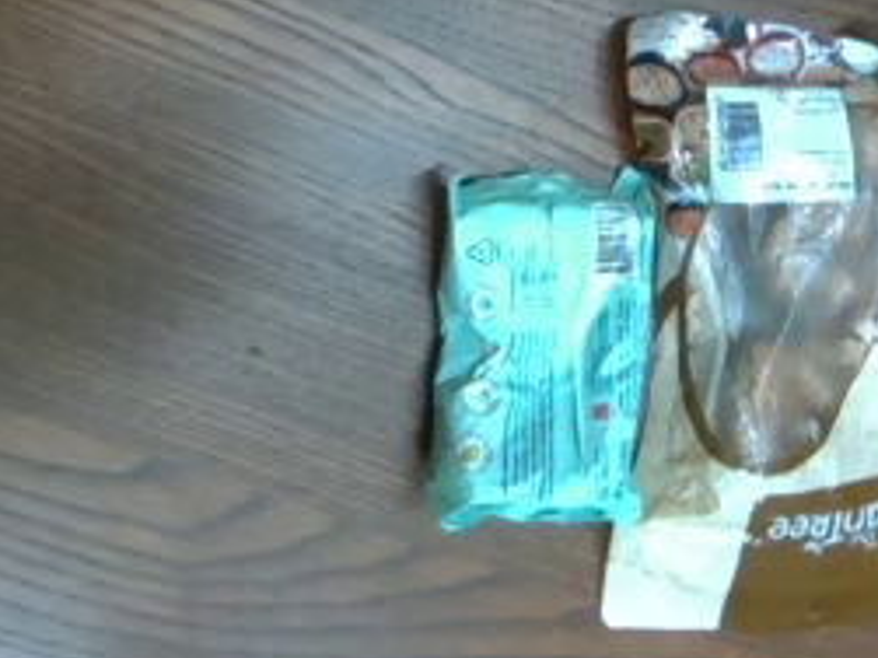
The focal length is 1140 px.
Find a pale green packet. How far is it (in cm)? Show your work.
Location: (550, 236)
Opposite edges: (535, 519), (550, 177)
Size in pixels = √((550 − 535)² + (519 − 177)²) = 342 px
Physical size ≈ 11.4 cm
Depth = focal length × physical size ÷ size in pixels = 1140 × 11.4 ÷ 342 = 38.0 cm
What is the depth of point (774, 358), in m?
0.395
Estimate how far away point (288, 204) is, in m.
0.388
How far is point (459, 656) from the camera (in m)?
0.410
